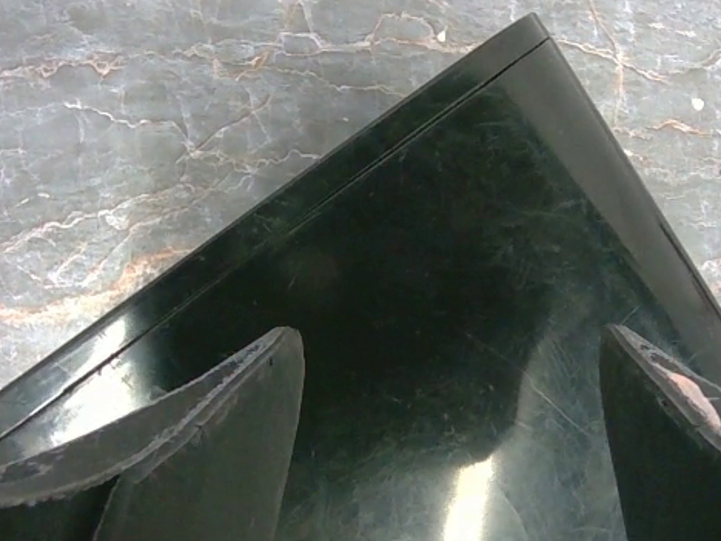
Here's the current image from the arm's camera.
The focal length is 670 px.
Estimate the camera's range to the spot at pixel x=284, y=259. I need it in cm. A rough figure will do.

About 16 cm from the camera.

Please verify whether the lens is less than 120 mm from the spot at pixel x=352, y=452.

no

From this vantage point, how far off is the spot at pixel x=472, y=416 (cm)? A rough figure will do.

Maybe 17 cm.

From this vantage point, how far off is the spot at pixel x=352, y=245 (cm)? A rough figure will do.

It's 16 cm away.

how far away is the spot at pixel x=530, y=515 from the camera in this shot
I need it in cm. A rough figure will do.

17 cm from the camera.

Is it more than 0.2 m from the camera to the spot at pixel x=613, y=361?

no

